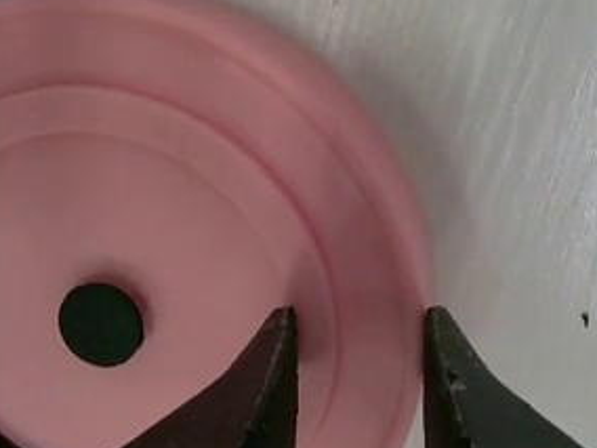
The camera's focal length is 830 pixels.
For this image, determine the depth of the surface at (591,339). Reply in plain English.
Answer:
From the viewpoint of this photo, the surface at (591,339) is 6.2 in away.
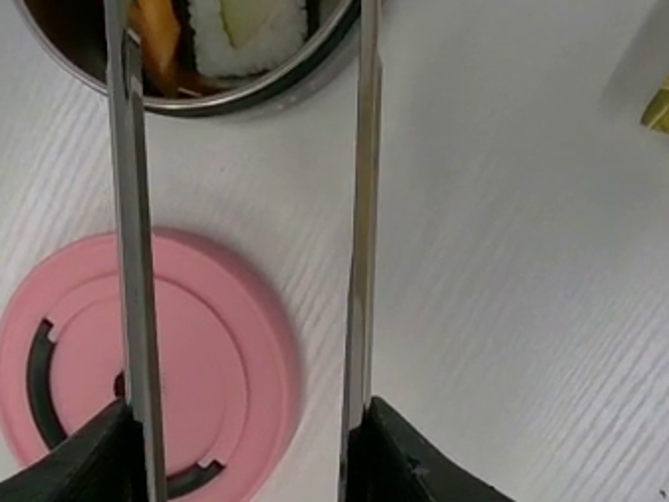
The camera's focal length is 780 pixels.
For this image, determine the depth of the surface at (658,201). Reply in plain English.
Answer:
From the viewpoint of this photo, the surface at (658,201) is 11.0 in away.
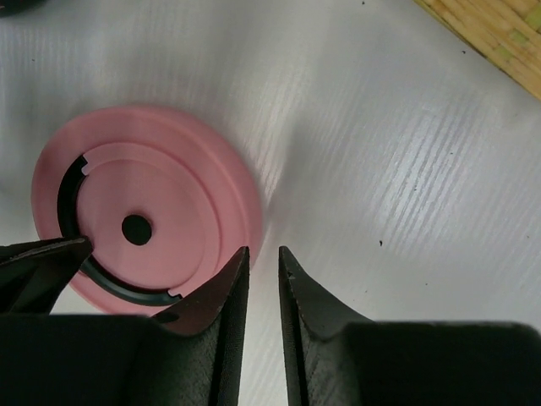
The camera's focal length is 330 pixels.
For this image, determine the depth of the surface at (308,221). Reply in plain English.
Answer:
From the viewpoint of this photo, the surface at (308,221) is 6.7 in away.
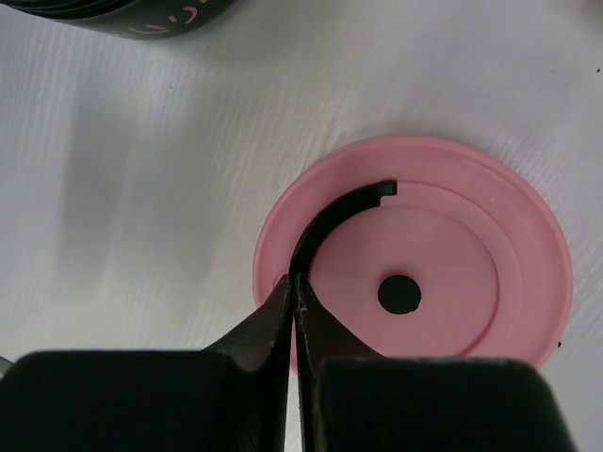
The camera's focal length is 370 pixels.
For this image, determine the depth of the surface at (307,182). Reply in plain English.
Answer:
From the viewpoint of this photo, the surface at (307,182) is 5.7 in away.
